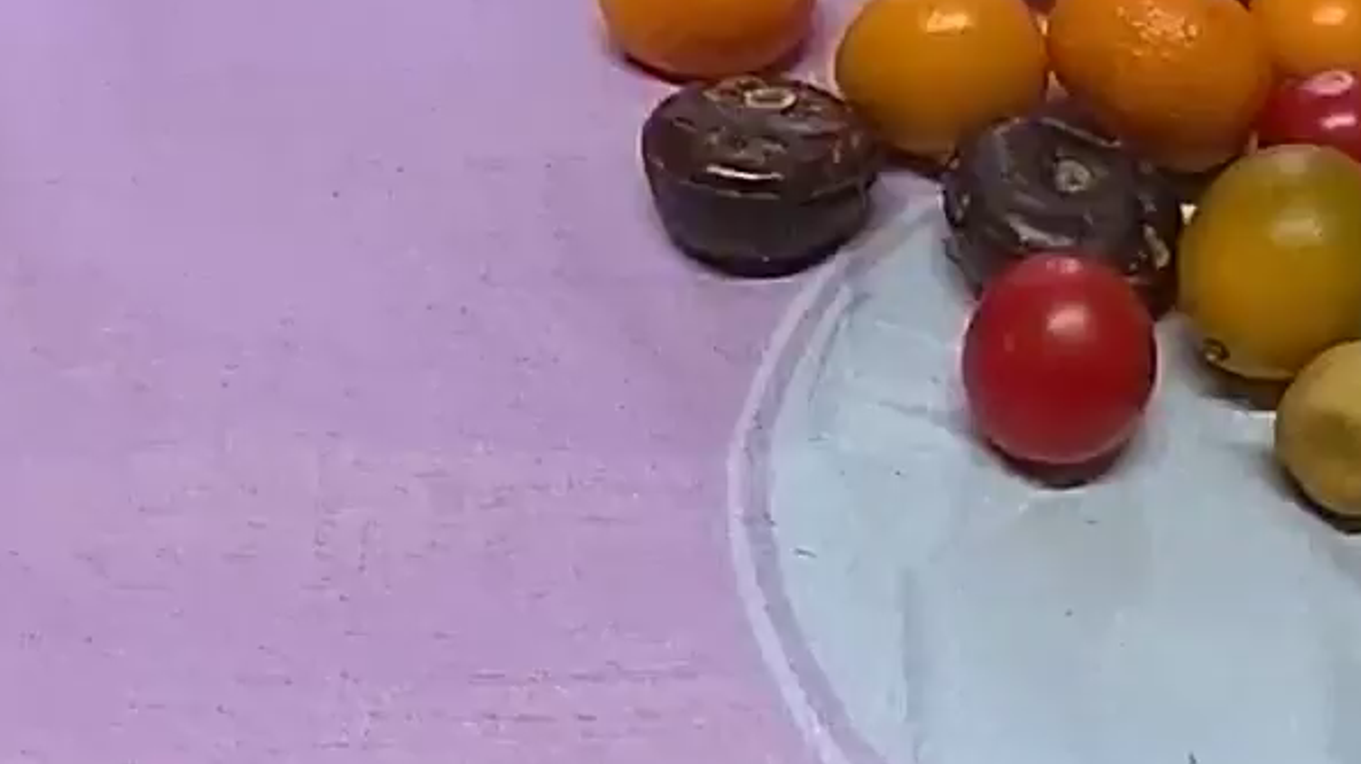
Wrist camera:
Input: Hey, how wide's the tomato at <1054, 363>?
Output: 29mm
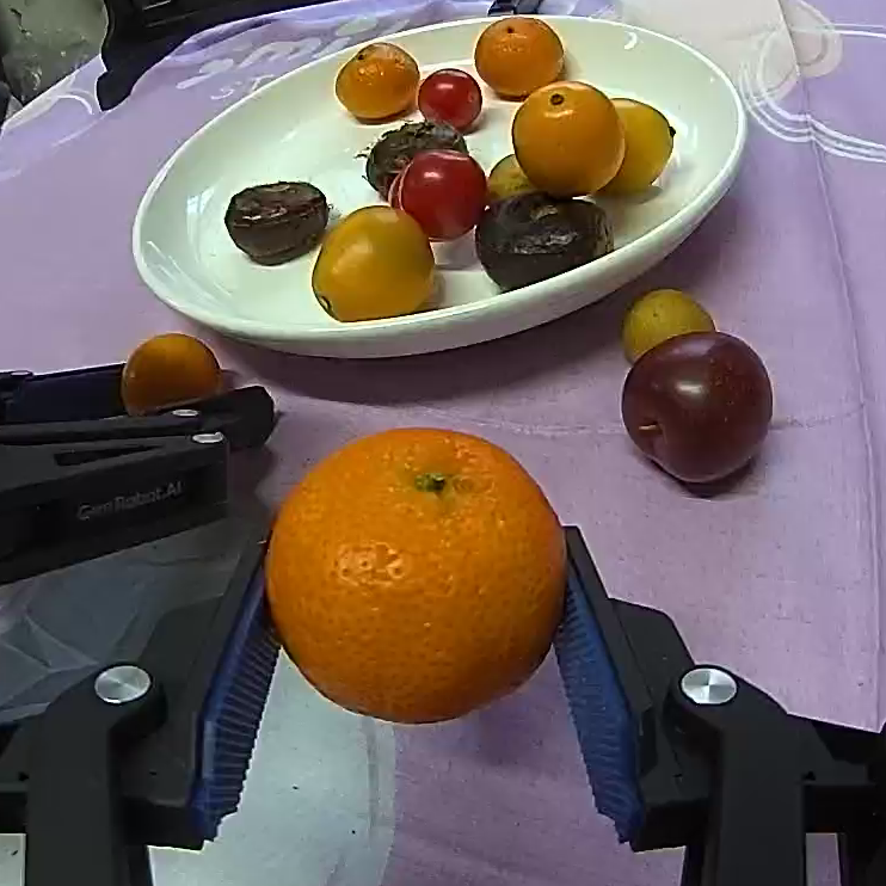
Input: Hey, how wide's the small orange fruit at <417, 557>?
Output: 43mm
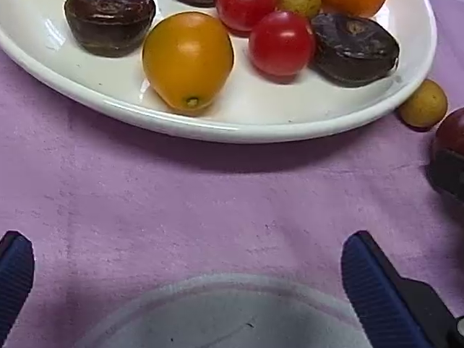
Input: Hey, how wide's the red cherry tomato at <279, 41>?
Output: 30mm
